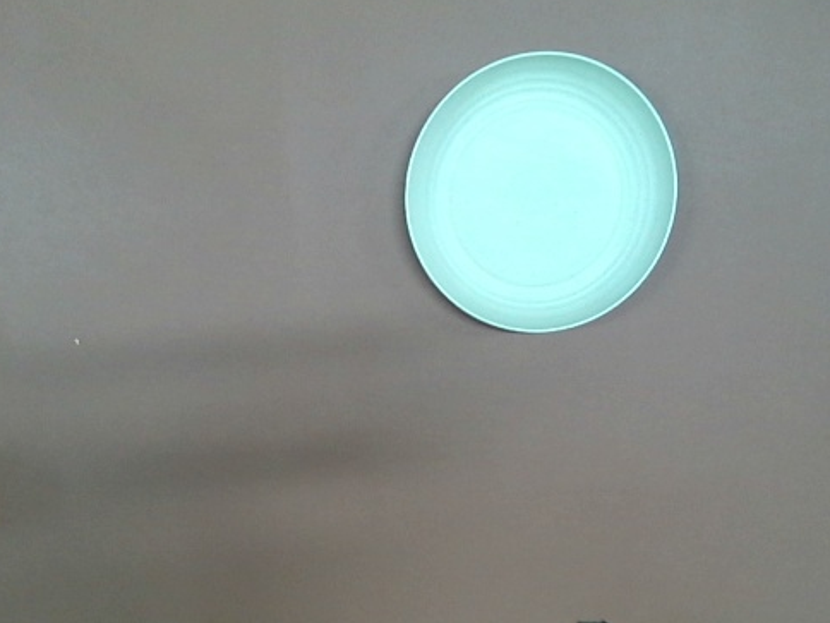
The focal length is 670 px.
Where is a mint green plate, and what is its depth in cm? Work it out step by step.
Pixel: (541, 191)
Edge pixels: (541, 52), (541, 332)
Span in the image = 332 - 52 = 280 px
Actual span ≈ 22.7 cm
Distance = focal length × actual span / span in the image = 670 × 22.7 / 280 = 54.3 cm
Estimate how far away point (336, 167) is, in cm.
56.7
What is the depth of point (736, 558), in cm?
64.8
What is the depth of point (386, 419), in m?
0.621
